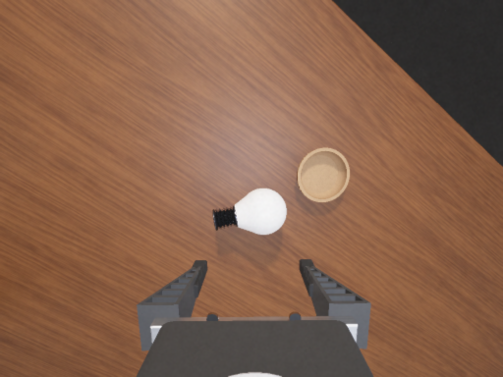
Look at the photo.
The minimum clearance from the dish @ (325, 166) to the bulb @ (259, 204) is 1.1 inches.
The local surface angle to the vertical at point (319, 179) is 90°.
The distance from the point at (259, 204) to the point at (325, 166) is 4.3 inches.
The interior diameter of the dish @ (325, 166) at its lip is 2.4 inches.
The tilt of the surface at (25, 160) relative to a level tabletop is 0°.
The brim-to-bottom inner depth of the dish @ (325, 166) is 0.5 inches.
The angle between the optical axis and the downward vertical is 12°.
